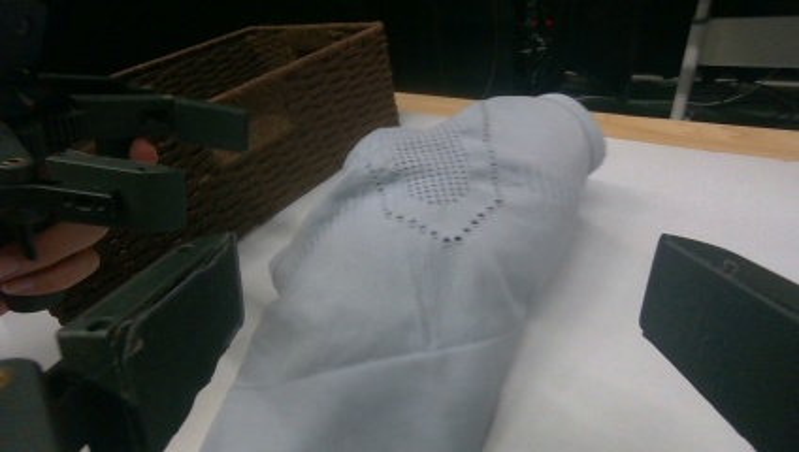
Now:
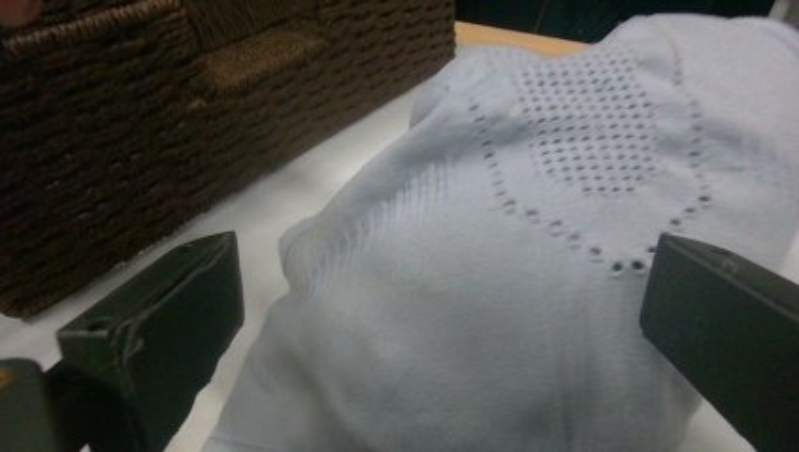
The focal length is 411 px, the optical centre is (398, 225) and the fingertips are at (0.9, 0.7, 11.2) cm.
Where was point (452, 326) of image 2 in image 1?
[362, 280]
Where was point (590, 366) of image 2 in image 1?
[436, 292]
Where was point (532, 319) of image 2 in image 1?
[403, 271]
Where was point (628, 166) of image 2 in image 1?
[454, 188]
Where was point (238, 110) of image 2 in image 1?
[235, 180]
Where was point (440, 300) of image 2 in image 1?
[355, 268]
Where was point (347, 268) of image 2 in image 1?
[309, 262]
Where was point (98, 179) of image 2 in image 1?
[141, 236]
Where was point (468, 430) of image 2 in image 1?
[373, 334]
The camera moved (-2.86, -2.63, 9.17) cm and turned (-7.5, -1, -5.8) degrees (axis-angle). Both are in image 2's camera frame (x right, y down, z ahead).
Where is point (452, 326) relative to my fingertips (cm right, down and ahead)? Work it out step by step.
In image 1: (362, 280)
Lens distortion: small
Corrected for the turn = (362, 280) rotated by (7.5, 1, 5.8) degrees = (367, 222)
Shift in y = 222 - 326 = -104 px
Pixels from centre = 222 - 225 = -3 px
Depth = (focal length × move down - pixels from centre × move ahead) / shift = (411 × (-2.63) - (-3) × 9.17) / (-104) = (-1080.93 - (-27.51)) / (-104) = -1053.42 / (-104) = 10.1 cm
Right of the camera = (x - centre x) × depth / focal length = (452 - 398) × 10.1 / 411 = 1.3 cm
Down from the camera = (y - centre y) × depth / focal length = (326 - 225) × 10.1 / 411 = 2.5 cm
Offset = (right, down, depth) - fingertips = (1.3, 2.5, 10.1) - (0.9, 0.7, 11.2) = (0.4, 1.8, -1.1) cm
Would closing now pinch that exact spot? maybe
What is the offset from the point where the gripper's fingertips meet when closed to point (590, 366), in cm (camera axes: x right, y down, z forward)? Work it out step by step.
In image 1: (436, 292)
Lens distortion: small
Corrected for the turn = (436, 292) rotated by (7.5, 1, 5.8) degrees = (439, 242)
Shift in x = 439 - 590 = -151 px
Pixels from centre = 439 - 398 = 41 px
Depth = (focal length × move right - pixels from centre × move ahead) / shift = (411 × (-2.86) - 41 × 9.17) / (-151) = (-1175.46 - 375.97) / (-151) = -1551.43 / (-151) = 10.3 cm
Right of the camera = (x - centre x) × depth / focal length = (590 - 398) × 10.3 / 411 = 4.8 cm
Down from the camera = (y - centre y) × depth / focal length = (366 - 225) × 10.3 / 411 = 3.5 cm
Offset = (right, down, depth) - fingertips = (4.8, 3.5, 10.3) - (0.9, 0.7, 11.2) = (3.9, 2.8, -0.9) cm
Would closing now pinch that exact spot? no
